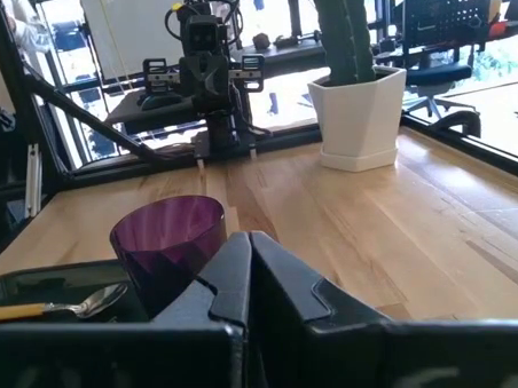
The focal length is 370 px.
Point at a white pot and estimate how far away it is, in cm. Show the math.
Pixel: (359, 108)
Endpoints: (319, 127), (400, 113)
Apparent span = sqrt((400 - 319)^2 + (127 - 113)^2) = 82 px
Real span: about 12.0 cm
Distance = focal length * real span / apparent span = 370 * 12.0 / 82 = 54.1 cm
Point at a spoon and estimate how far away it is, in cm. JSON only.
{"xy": [107, 295], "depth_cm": 40.0}
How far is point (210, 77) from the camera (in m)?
0.54
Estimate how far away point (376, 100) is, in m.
0.54
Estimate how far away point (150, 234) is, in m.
0.31
